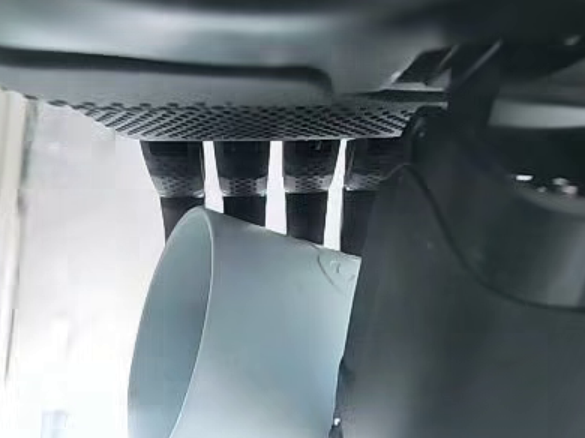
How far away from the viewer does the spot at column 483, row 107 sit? 2.2 inches
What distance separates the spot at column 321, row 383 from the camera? 3.8 inches
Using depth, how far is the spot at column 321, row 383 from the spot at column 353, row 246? 2.3 inches
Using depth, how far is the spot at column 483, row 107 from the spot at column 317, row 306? 2.3 inches
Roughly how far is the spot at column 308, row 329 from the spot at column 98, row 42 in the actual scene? 2.7 inches
